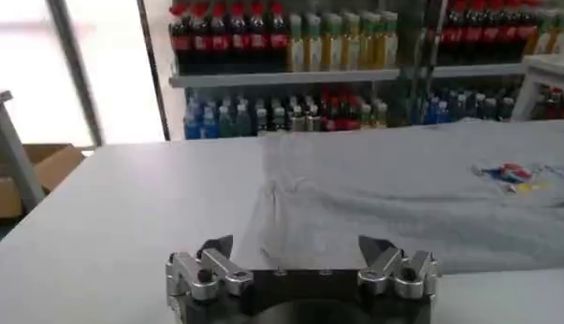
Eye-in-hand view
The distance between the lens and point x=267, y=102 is 1.39 m.
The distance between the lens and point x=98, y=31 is 1.64 m.
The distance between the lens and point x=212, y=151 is 0.45 m.
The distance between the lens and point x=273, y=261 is 0.26 m.
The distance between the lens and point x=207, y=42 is 1.12 m.
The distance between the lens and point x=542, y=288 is 0.23 m.
